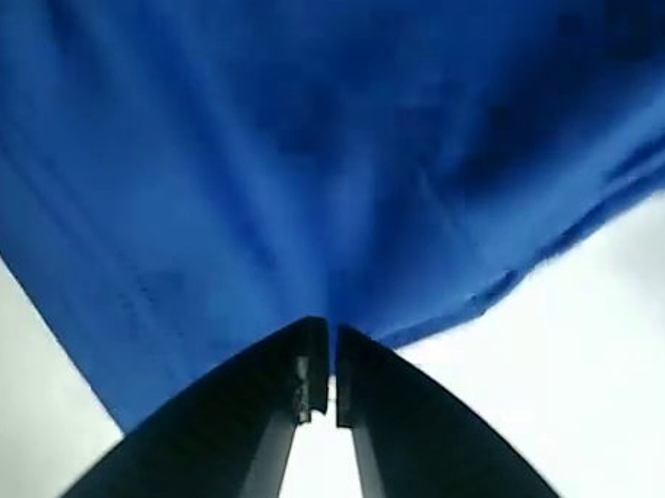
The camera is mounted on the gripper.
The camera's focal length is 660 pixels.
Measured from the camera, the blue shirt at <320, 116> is 15.7 centimetres away.
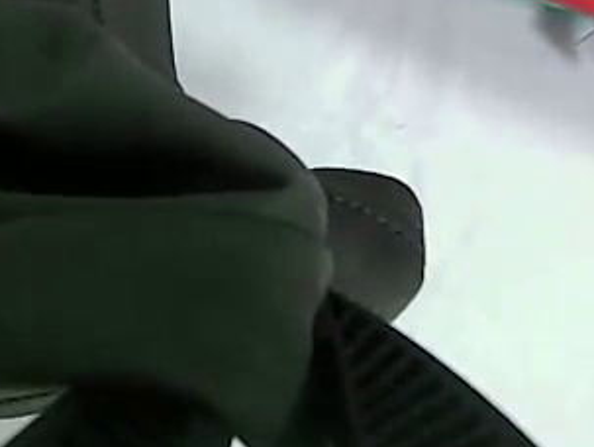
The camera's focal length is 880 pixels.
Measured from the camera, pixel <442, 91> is 21.0 centimetres away.
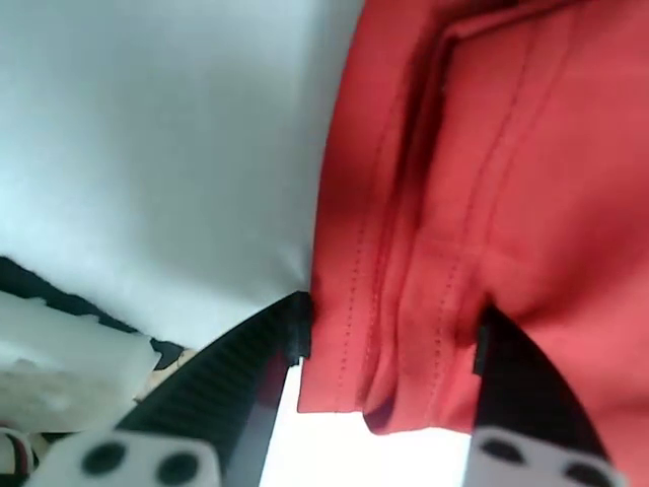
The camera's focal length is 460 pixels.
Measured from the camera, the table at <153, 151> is 10.2 centimetres away.
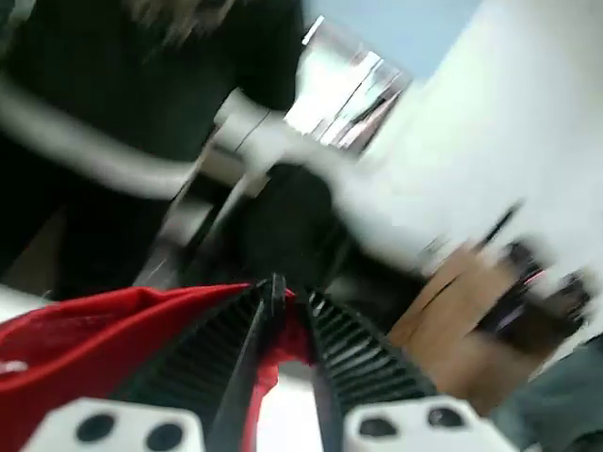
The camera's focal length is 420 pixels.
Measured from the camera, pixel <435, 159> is 197.4 centimetres away.
